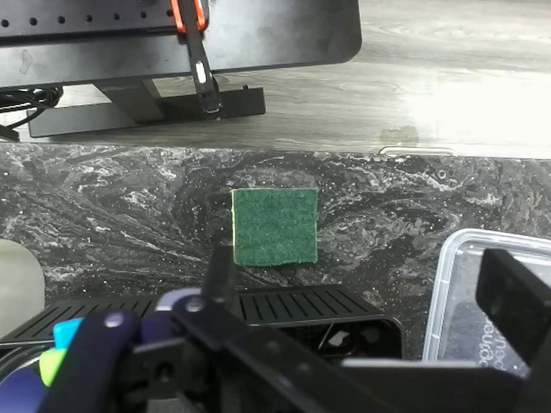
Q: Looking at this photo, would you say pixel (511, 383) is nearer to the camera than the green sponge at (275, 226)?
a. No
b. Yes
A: b.
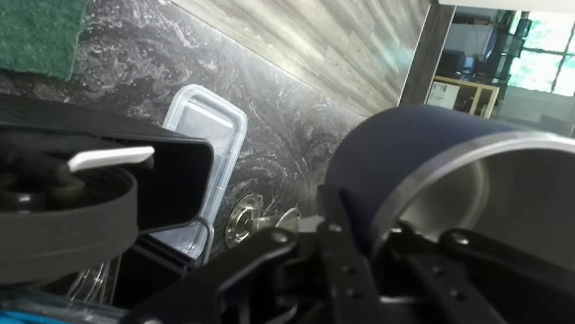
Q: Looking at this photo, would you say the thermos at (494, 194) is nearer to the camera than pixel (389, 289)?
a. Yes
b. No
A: b.
